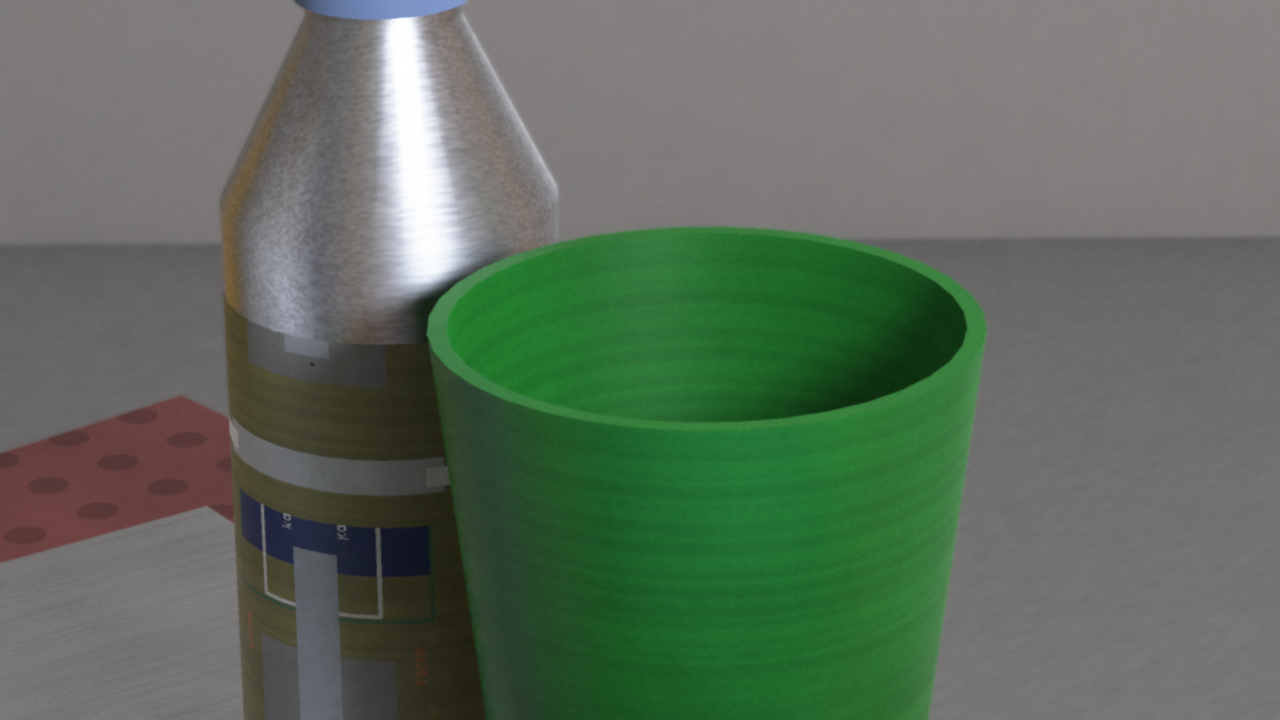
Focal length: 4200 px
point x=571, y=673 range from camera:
2 feet
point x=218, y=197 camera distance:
10 feet
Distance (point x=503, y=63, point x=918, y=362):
8 feet
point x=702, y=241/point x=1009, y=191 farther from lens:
point x=1009, y=191
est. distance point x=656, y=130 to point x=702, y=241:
8 feet
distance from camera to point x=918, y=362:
2 feet
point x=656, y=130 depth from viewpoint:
10 feet
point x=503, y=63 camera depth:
10 feet
